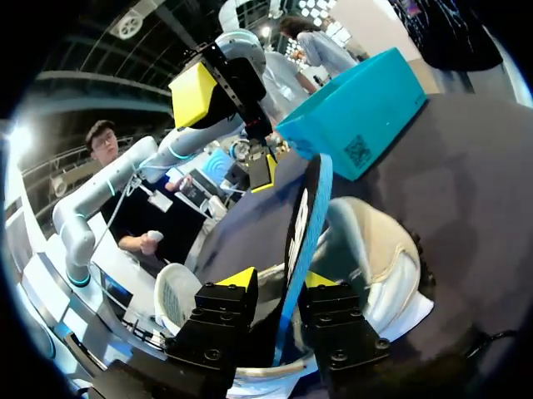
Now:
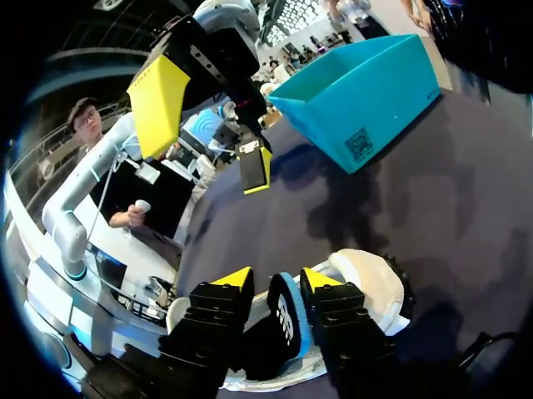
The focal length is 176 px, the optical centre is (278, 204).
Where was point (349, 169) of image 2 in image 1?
[351, 176]
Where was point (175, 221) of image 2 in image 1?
[185, 250]
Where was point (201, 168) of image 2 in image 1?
[213, 208]
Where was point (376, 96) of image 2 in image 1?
[366, 106]
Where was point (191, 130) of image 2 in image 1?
[204, 170]
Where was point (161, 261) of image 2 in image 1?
hidden
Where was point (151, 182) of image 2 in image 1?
[164, 210]
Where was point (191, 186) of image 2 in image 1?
[202, 219]
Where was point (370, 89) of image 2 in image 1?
[360, 100]
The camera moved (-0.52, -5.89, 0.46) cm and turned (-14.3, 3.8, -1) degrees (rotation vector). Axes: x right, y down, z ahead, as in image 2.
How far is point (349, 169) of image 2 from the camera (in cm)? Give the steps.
In image 1: (351, 176)
Lens distortion: too large to triangulate
Depth ≈ 26.7 cm
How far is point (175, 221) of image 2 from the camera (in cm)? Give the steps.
In image 1: (185, 250)
Lens distortion: too large to triangulate
Depth ≈ 79.0 cm
